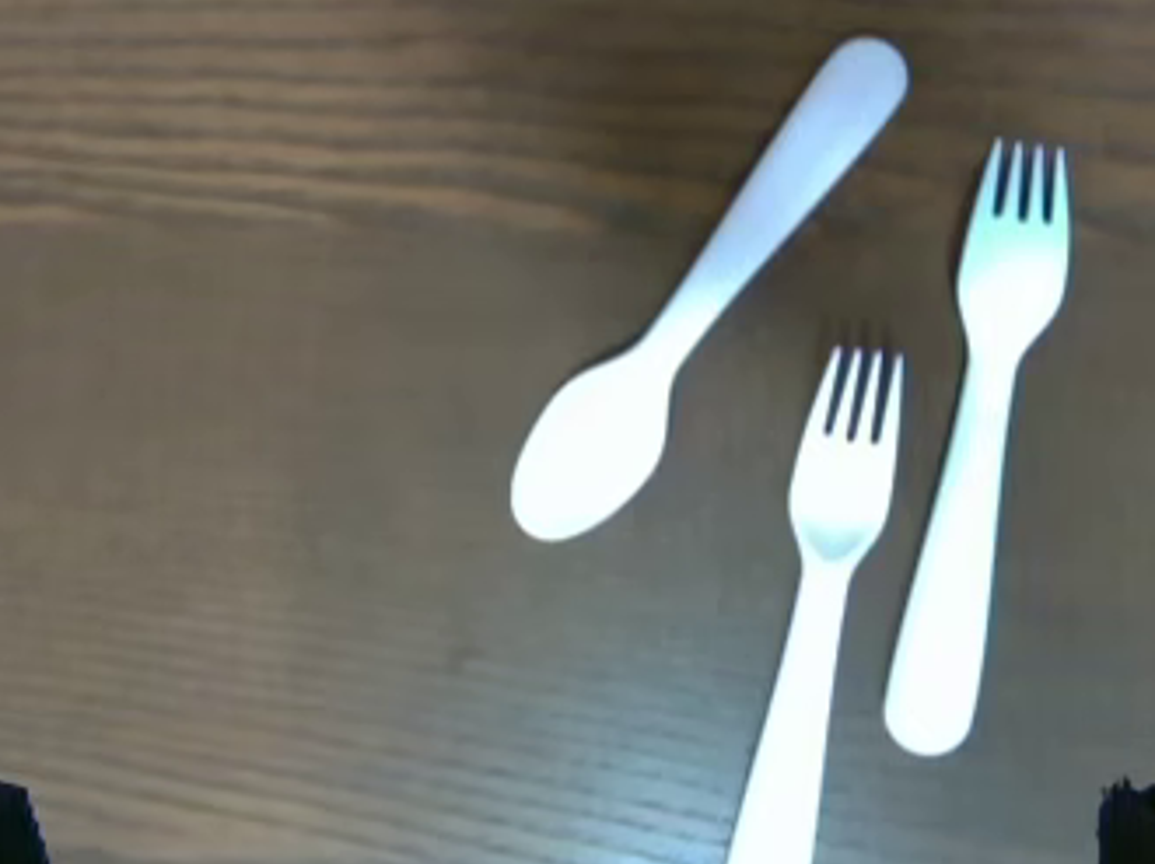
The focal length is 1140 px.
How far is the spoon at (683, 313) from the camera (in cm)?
30.6
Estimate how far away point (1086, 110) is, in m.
0.295
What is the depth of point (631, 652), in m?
0.310
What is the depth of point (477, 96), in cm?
32.6
